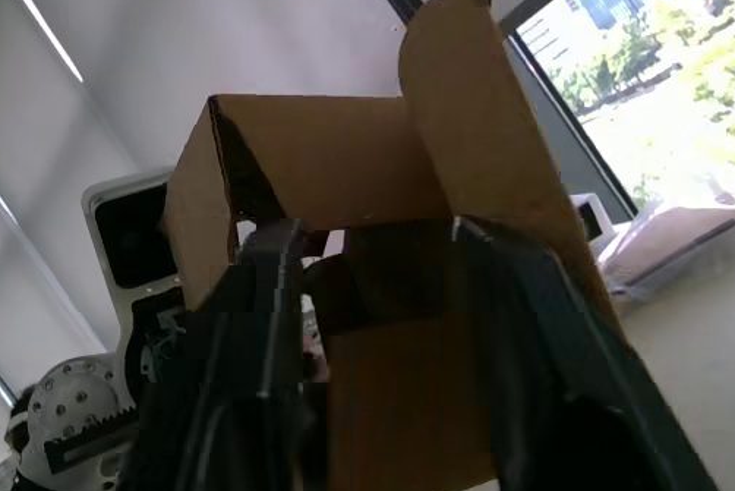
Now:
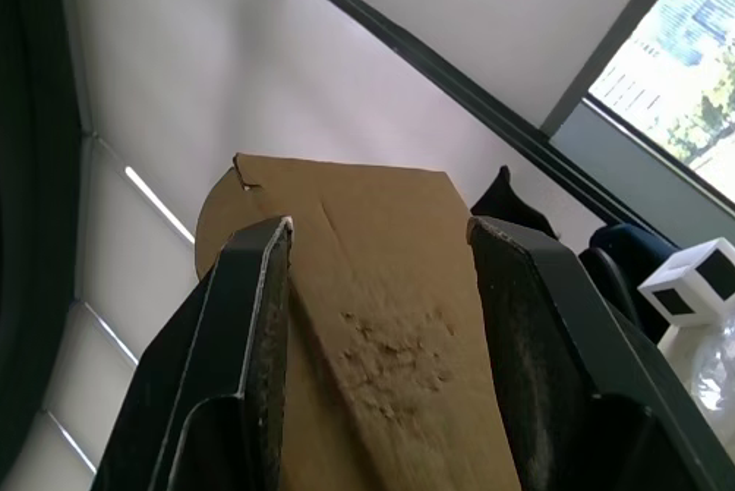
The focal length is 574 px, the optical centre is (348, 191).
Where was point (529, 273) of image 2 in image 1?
on the gripper
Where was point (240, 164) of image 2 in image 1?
moved
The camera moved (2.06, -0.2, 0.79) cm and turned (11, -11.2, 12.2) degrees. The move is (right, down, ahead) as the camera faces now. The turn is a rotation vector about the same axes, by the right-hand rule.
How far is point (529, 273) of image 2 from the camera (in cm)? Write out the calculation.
In image 1: it moves with the camera, so can't triangulate
Estimated depth ≈ 7.5 cm
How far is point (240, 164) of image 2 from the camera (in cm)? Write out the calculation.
In image 1: it moved, so can't triangulate
Estimated depth ≈ 13.3 cm
